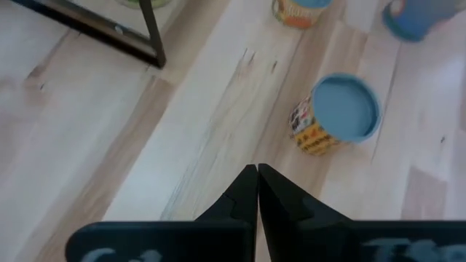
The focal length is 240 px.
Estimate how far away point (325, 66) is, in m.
0.278
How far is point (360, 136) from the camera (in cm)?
19.8
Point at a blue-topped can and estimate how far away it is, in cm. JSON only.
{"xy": [413, 17], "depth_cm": 28.1}
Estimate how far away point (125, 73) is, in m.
0.240
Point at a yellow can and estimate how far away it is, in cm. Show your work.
Location: (298, 13)
Edges: (274, 14), (320, 14)
Size in pixels = 320 - 274 = 46 px
True size ≈ 5.4 cm
Distance = focal length · true size / size in pixels = 240 · 5.4 / 46 = 28.2 cm
